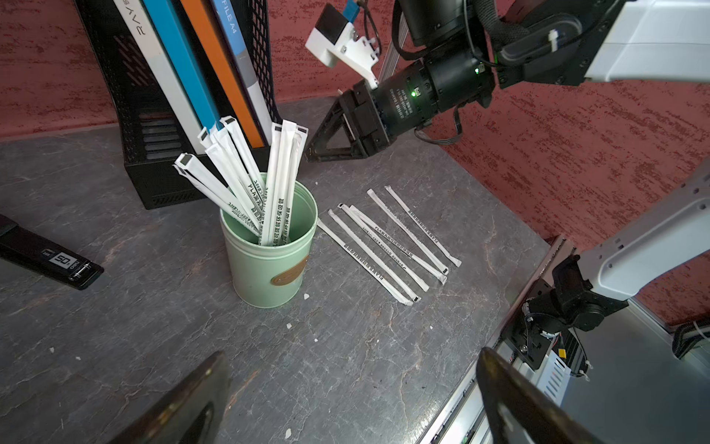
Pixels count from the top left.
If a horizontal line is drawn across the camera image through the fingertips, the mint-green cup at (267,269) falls above it.
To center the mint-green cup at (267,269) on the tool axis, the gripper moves 9.6 centimetres to the left and 8.6 centimetres down.
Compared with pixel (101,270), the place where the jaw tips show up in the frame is lower.
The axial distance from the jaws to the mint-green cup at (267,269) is 16.5 centimetres.
